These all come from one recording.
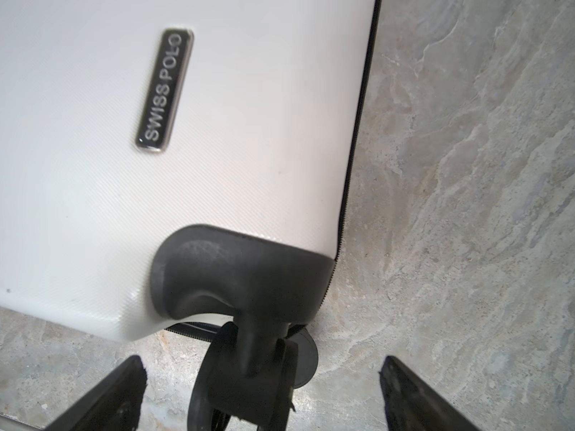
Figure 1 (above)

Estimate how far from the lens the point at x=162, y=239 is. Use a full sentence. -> The point at x=162, y=239 appears at a camera distance of 0.093 meters.
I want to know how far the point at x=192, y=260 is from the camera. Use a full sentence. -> The camera sees the point at x=192, y=260 at a depth of 0.089 meters.
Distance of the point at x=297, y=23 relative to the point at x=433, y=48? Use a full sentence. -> The point at x=433, y=48 and the point at x=297, y=23 are 0.318 meters apart.
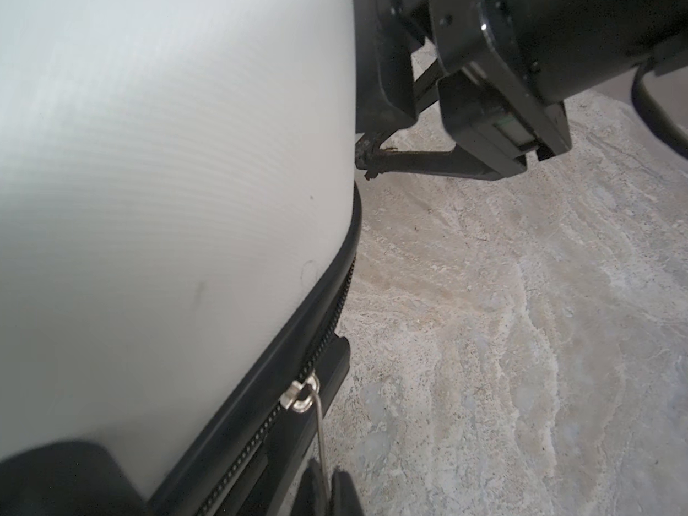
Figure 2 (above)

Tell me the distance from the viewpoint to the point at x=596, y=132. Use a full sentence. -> The point at x=596, y=132 lies at roughly 0.390 meters from the camera.
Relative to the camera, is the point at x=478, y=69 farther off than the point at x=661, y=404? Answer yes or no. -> No.
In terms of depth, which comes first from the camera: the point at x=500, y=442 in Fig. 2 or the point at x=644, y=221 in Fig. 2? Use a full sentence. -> For the point at x=500, y=442 in Fig. 2 versus the point at x=644, y=221 in Fig. 2, closer to the camera is the point at x=500, y=442 in Fig. 2.
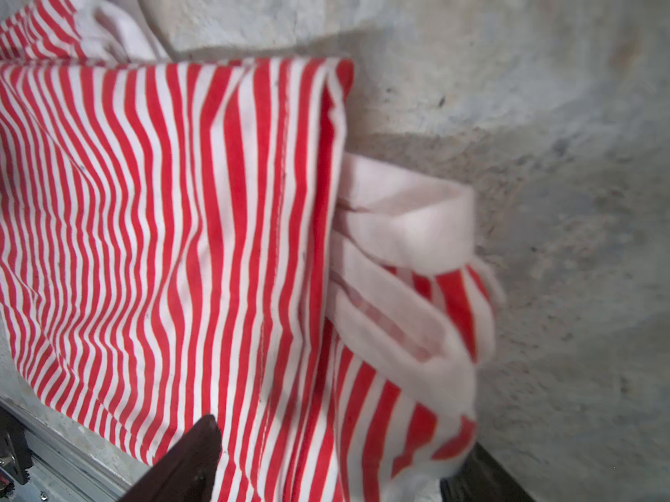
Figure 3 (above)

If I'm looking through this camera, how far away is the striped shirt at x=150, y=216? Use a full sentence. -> The distance between the lens and the striped shirt at x=150, y=216 is 0.120 meters.
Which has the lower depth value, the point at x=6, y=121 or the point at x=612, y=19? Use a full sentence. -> Between the point at x=6, y=121 and the point at x=612, y=19, the one more in the foreground is the point at x=612, y=19.
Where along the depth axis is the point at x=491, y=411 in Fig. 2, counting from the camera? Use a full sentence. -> The z-distance from the camera to the point at x=491, y=411 in Fig. 2 is 0.217 meters.
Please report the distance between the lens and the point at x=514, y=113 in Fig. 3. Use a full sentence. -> The camera is separated from the point at x=514, y=113 in Fig. 3 by 0.073 meters.
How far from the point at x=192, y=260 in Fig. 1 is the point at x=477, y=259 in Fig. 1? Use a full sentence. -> The point at x=477, y=259 in Fig. 1 and the point at x=192, y=260 in Fig. 1 are 0.322 meters apart.
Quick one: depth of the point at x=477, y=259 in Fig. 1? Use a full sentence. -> The z-distance from the camera to the point at x=477, y=259 in Fig. 1 is 0.296 meters.
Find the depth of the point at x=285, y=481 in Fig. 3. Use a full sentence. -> The distance between the camera and the point at x=285, y=481 in Fig. 3 comes out to 0.117 meters.
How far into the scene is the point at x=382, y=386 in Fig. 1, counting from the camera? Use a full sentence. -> The range from the camera to the point at x=382, y=386 in Fig. 1 is 0.093 meters.
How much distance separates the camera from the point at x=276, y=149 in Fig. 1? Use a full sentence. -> The depth of the point at x=276, y=149 in Fig. 1 is 0.101 meters.
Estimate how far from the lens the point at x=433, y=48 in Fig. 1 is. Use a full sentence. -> The z-distance from the camera to the point at x=433, y=48 in Fig. 1 is 0.351 meters.
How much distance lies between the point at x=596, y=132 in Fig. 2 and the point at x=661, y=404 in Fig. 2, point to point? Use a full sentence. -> A straight line from the point at x=596, y=132 in Fig. 2 to the point at x=661, y=404 in Fig. 2 would be 0.264 meters long.
